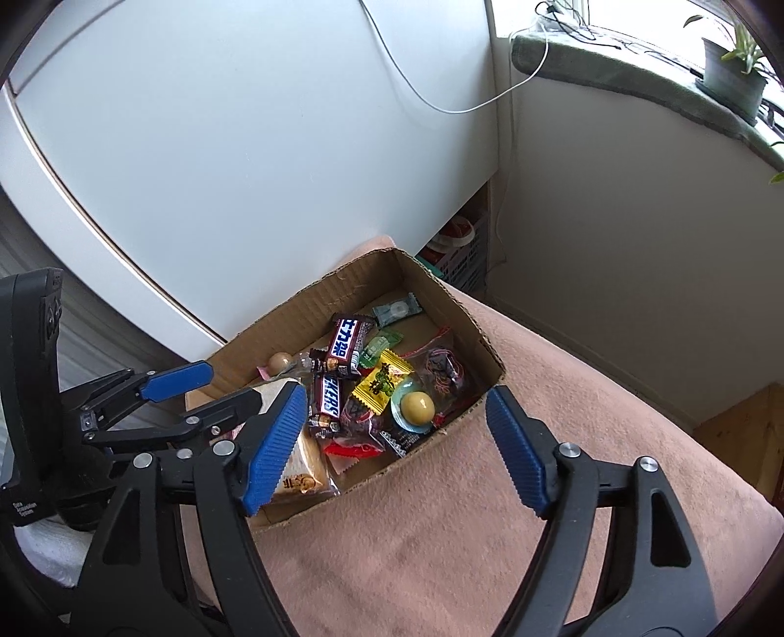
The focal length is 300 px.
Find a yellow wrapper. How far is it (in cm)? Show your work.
Pixel: (374, 392)
Edge pixels: (365, 405), (400, 358)
Size in the image = sqrt((400 - 365)^2 + (405 - 358)^2) = 59 px
Physical size: about 4.8 cm
Depth = focal length * physical size / size in the image = 300 * 4.8 / 59 = 24.4 cm
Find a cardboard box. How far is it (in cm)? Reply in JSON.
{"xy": [379, 277], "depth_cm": 30.3}
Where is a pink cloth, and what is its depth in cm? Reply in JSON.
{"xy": [428, 549], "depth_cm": 19.0}
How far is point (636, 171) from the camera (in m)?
0.381
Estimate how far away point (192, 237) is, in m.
0.205
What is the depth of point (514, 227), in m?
0.748
